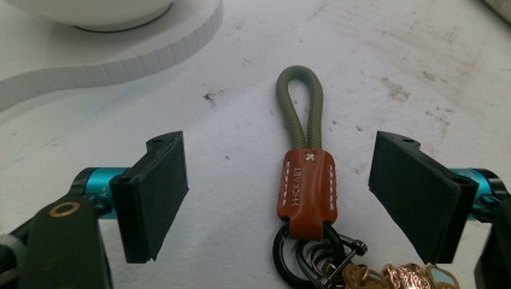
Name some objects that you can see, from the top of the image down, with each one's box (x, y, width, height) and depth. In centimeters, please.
1. white round tray: [0, 0, 223, 111]; 15.1 cm
2. green cord leather keychain: [276, 66, 61, 175]; 10.6 cm

